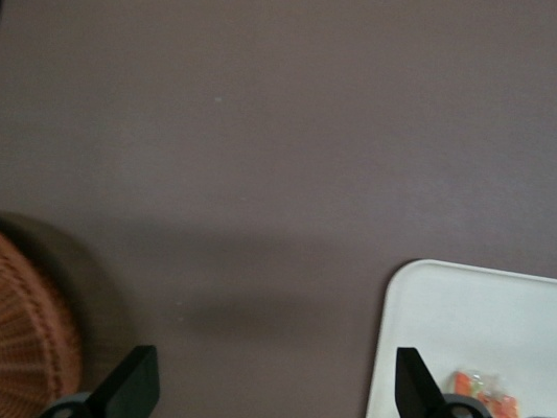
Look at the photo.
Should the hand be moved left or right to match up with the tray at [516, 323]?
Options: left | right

right

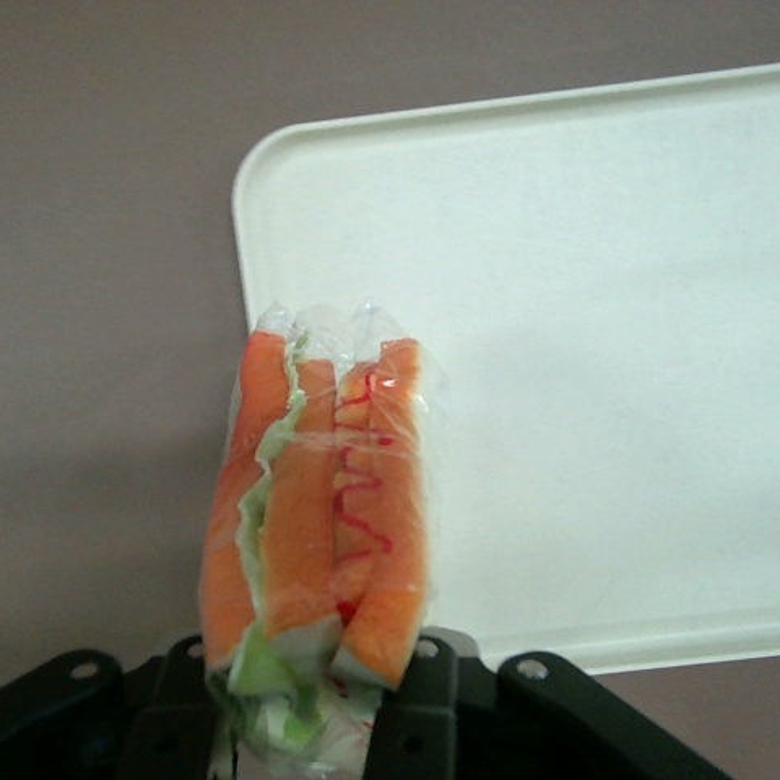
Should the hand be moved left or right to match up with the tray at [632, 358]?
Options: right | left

right

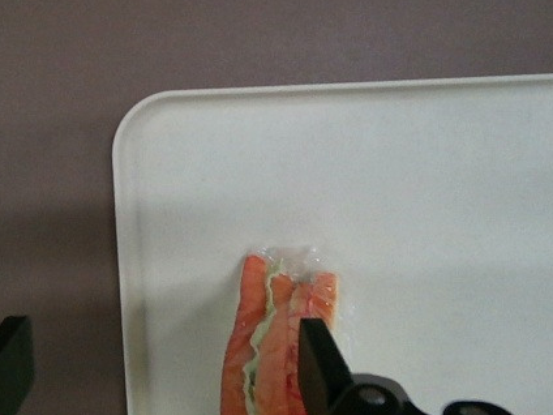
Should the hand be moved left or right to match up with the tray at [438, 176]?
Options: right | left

right

